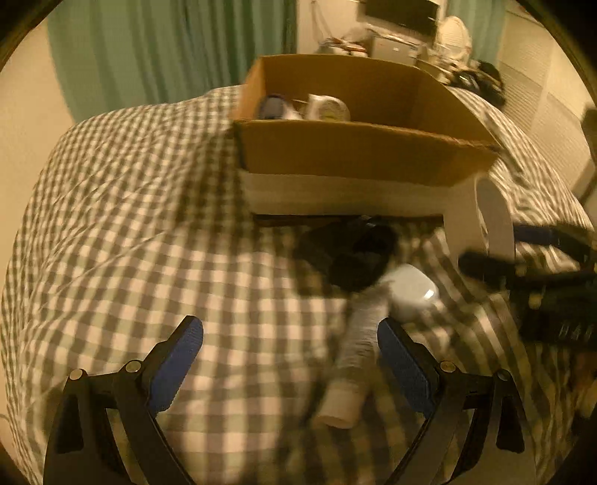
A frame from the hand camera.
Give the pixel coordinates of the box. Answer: x=355, y=153
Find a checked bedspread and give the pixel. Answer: x=130, y=223
